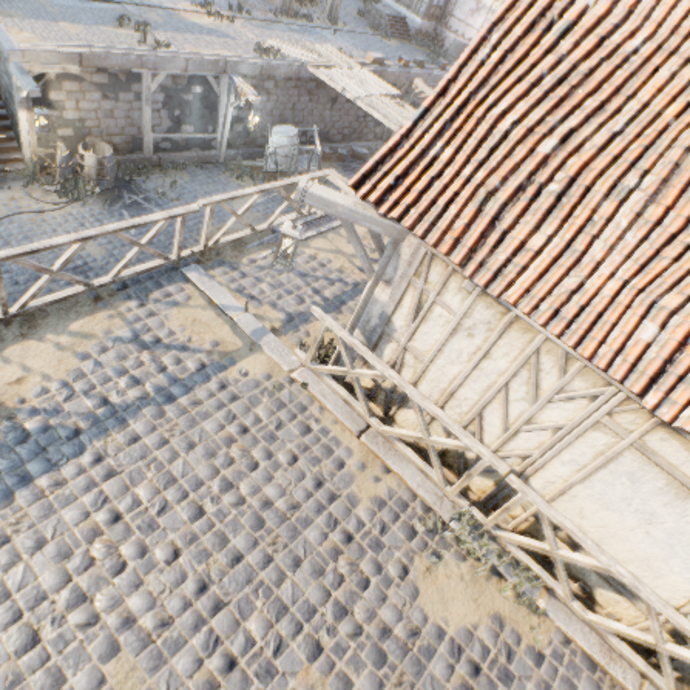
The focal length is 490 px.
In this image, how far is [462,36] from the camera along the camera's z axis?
25.7 m

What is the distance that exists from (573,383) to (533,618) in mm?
3132

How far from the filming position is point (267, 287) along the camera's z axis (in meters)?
9.07

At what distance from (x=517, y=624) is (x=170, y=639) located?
13.8 ft

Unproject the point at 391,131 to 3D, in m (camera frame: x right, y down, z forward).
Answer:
(2.03, -9.76, 23.22)

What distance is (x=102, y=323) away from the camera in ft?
23.6

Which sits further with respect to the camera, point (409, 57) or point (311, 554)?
point (409, 57)

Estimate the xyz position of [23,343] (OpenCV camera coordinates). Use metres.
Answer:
(-4.46, -0.02, 6.51)

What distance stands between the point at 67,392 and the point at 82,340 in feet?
3.14

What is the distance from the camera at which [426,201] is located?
19.7 feet

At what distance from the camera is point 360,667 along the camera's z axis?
5.28 metres

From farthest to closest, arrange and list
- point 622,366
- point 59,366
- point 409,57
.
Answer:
point 409,57 > point 59,366 > point 622,366

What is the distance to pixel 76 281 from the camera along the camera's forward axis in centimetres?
705

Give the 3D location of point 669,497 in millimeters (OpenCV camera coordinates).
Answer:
(3468, 1659, 5583)

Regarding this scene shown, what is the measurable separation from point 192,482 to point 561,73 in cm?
657

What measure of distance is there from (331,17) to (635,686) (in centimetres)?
2685

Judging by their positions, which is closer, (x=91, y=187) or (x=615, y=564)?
(x=615, y=564)

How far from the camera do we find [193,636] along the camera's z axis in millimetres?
4903

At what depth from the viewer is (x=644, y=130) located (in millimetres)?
5777

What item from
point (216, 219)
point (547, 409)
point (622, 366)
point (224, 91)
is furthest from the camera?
point (224, 91)

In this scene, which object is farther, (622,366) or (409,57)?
(409,57)

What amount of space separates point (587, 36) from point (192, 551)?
754cm

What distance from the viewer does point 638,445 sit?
5.53 meters
